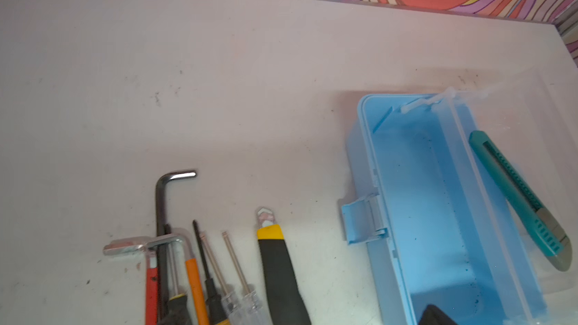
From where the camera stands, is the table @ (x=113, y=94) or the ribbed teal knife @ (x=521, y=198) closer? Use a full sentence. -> Comparing how far the table @ (x=113, y=94) and the ribbed teal knife @ (x=521, y=198) are from the camera, the nearer is the ribbed teal knife.
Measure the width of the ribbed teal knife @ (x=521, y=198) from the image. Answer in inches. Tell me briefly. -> The ribbed teal knife @ (x=521, y=198) has a width of 1.2 in.
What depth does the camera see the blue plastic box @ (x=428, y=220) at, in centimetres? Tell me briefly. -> The blue plastic box @ (x=428, y=220) sits 31.9 cm from the camera.
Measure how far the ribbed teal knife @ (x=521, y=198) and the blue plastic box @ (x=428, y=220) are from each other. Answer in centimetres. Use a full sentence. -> The distance from the ribbed teal knife @ (x=521, y=198) to the blue plastic box @ (x=428, y=220) is 9.9 cm.
